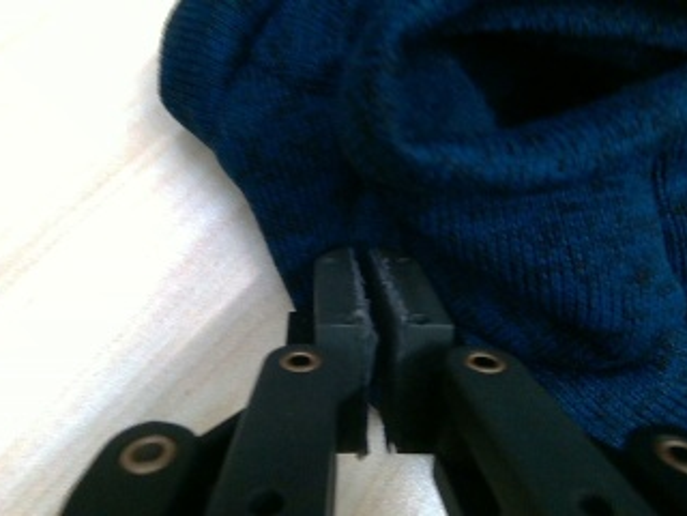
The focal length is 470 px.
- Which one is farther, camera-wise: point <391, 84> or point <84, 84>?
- Farther: point <84, 84>
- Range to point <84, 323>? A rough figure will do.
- Somewhere near 111 mm.
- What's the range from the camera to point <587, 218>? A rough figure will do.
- About 90 mm.
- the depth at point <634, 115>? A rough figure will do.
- I'd estimate 87 mm.
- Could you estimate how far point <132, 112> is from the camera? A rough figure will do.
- 124 mm, roughly.
